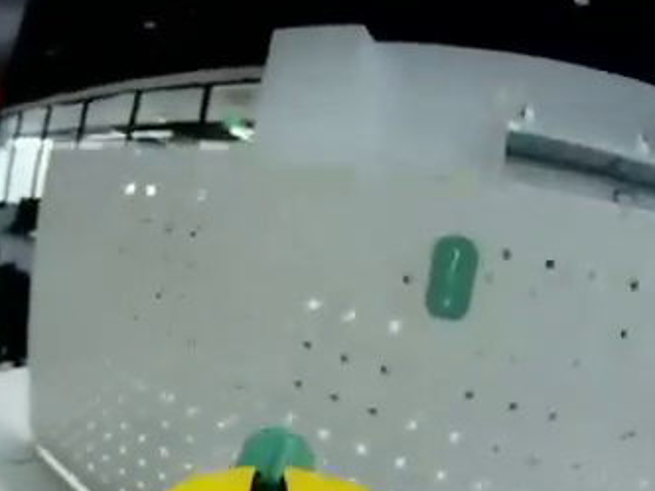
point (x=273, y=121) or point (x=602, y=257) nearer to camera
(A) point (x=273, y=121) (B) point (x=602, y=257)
(B)
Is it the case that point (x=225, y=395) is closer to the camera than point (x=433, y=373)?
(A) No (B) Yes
(A)
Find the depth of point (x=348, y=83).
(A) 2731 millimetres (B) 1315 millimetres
(A)
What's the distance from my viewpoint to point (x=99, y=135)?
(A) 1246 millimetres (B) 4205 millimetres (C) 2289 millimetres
(B)
